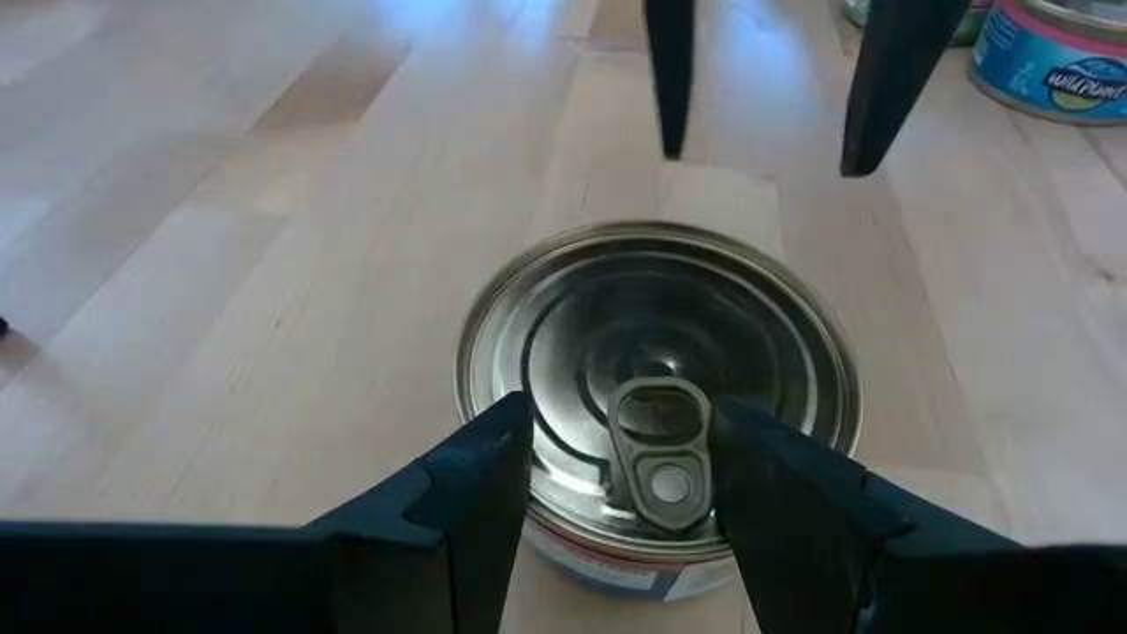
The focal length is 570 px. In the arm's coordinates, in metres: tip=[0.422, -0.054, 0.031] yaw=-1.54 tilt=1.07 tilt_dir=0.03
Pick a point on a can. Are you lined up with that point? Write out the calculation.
Can: pixel (636, 307)
Spot straight below the gripper: (617, 449)
Gap right in the picture ≈ 0.006 m
Gap up in the picture ≈ 0.037 m
Picture right, in the arm's axes = (cos(yaw), sin(yaw)) = (cos(-1.54), sin(-1.54)) = (0.031, -1.000)
Picture up, in the arm's axes = (-sin(yaw), cos(yaw)) = (1.000, 0.031)
Move = gap right * picture right + gap up * picture up = 0.006 * (0.031, -1.000) + 0.037 * (1.000, 0.031) = (0.037, -0.005) m
New position = tip + move = (0.422, -0.054) + (0.037, -0.005) = (0.459, -0.059) m
Distance to move = sqrt(0.037^2 + (-0.005)^2) = 0.037 m
Lined up (within 0.02 m)? 0.037 >= 0.02, so no
